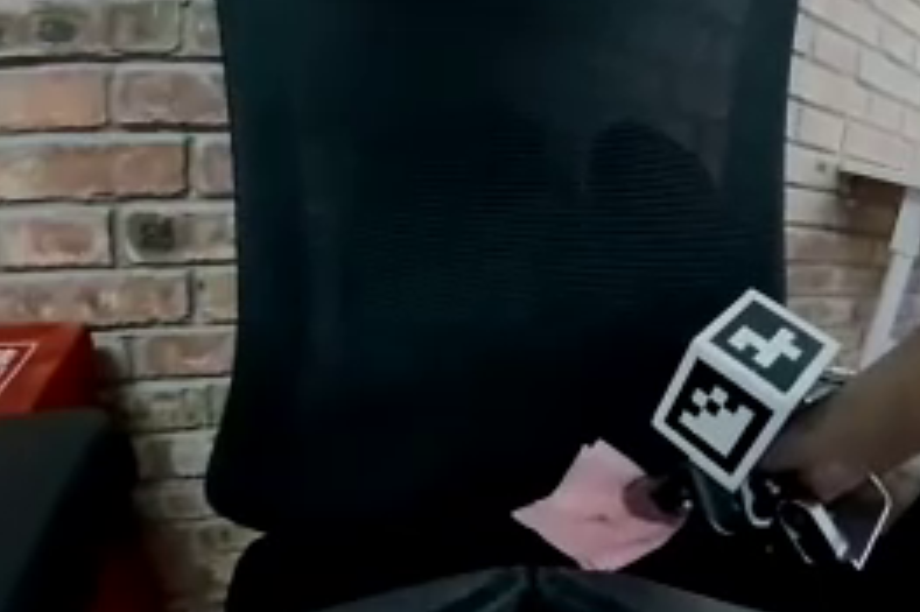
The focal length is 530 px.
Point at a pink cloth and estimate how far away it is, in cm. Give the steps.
Pixel: (582, 519)
Edge pixels: (563, 476), (640, 558)
Size in the image = sqrt((640 - 563)^2 + (558 - 476)^2) = 112 px
Physical size: about 8.8 cm
Distance from the camera = focal length * physical size / size in the image = 530 * 8.8 / 112 = 41.6 cm
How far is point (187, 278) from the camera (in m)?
0.437
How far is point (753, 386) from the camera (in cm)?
25.0
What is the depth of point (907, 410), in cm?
22.2
